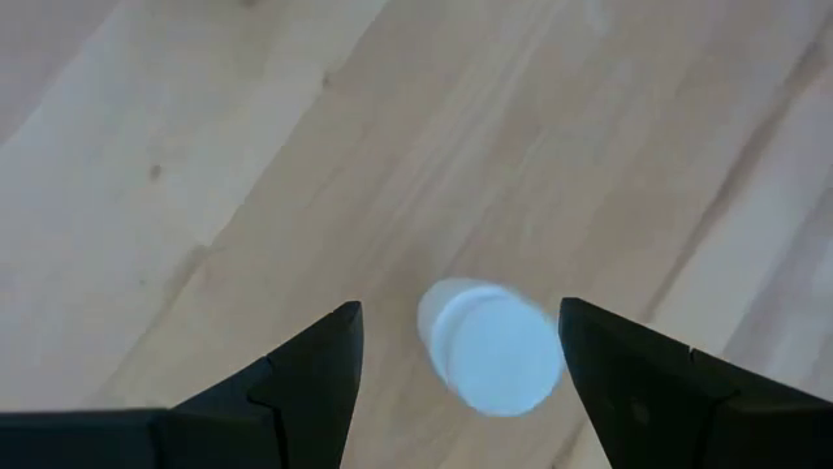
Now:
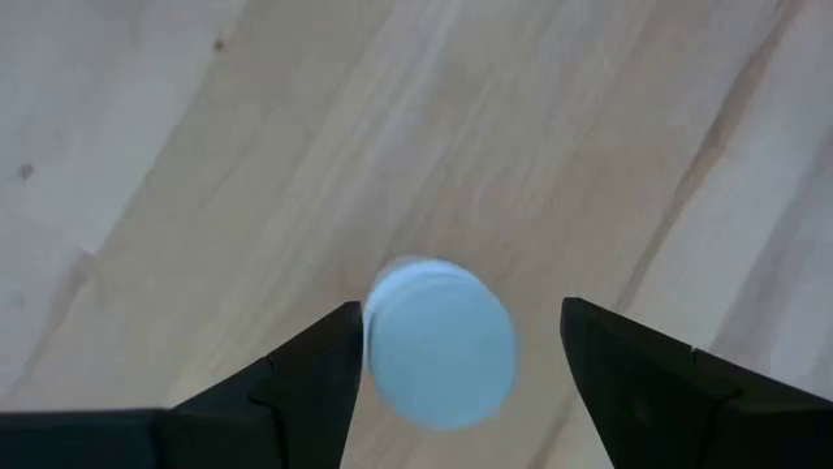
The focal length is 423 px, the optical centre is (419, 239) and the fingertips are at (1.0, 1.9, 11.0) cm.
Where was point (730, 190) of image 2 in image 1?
[736, 237]
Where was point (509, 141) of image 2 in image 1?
[558, 179]
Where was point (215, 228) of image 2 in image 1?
[310, 231]
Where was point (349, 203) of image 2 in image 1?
[423, 220]
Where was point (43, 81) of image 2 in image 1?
[177, 99]
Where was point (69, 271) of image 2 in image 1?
[185, 259]
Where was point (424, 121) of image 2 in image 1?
[491, 156]
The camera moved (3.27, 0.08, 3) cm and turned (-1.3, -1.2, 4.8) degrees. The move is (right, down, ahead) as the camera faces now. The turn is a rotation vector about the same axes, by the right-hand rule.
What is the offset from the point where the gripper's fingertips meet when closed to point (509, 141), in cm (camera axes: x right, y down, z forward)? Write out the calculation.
Match in image 1: (558, 179)
Lens distortion: small
Corrected for the turn = (558, 179) rotated by (1.3, 1.2, -4.8) degrees = (562, 157)
Disparity in x = 562 − 509 = 53 px
Pixels from centre = 562 − 419 = 143 px
Depth = (focal length × move right − pixels from centre × move ahead) ÷ disparity = (423 × 3.27 − 143 × 3) ÷ 53 = (1383.21 − 429) ÷ 53 = 954.21 ÷ 53 = 18.0 cm
Right of the camera = (x − centre x) × depth ÷ focal length = (509 − 419) × 18.0 ÷ 423 = 3.8 cm
Down from the camera = (y − centre y) × depth ÷ focal length = (141 − 239) × 18.0 ÷ 423 = -4.2 cm
From the fingertips = (right, down, depth) − fingertips = (3.8, -4.2, 18.0) − (1.0, 1.9, 11.0) = (2.8, -6.1, 7.0) cm
Between the fingers? no
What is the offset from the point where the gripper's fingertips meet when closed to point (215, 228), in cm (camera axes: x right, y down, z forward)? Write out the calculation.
Match in image 1: (310, 231)
Lens distortion: small
Corrected for the turn = (310, 231) rotated by (1.3, 1.2, -4.8) degrees = (319, 230)
Disparity in x = 319 − 215 = 104 px
Pixels from centre = 319 − 419 = -100 px
Depth = (focal length × move right − pixels from centre × move ahead) ÷ disparity = (423 × 3.27 − (-100) × 3) ÷ 104 = (1383.21 − (-300)) ÷ 104 = 1683.21 ÷ 104 = 16.2 cm
Right of the camera = (x − centre x) × depth ÷ focal length = (215 − 419) × 16.2 ÷ 423 = -7.8 cm
Down from the camera = (y − centre y) × depth ÷ focal length = (228 − 239) × 16.2 ÷ 423 = -0.4 cm
From the fingertips = (right, down, depth) − fingertips = (-7.8, -0.4, 16.2) − (1.0, 1.9, 11.0) = (-8.8, -2.3, 5.2) cm
Between the fingers? no
